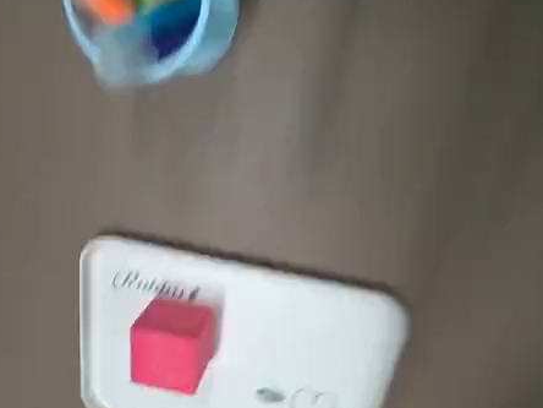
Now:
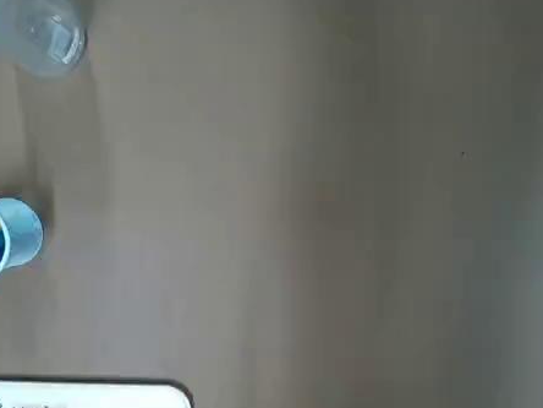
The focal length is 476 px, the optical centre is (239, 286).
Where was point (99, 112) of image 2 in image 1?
out of view
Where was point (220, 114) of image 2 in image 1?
out of view
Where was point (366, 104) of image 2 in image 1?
out of view
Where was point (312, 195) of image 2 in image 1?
out of view
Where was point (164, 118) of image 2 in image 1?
out of view
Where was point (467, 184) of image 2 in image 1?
out of view
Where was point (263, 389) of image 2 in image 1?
[521, 324]
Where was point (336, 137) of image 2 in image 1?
out of view
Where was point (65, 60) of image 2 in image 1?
out of view
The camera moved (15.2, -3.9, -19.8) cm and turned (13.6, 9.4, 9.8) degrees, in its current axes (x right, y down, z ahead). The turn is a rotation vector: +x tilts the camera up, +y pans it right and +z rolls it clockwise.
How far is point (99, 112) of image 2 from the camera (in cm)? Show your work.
Match in image 1: out of view, so can't triangulate
Depth by eye: about 55.4 cm
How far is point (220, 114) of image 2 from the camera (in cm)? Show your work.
Match in image 1: out of view, so can't triangulate
Depth by eye: about 55.6 cm
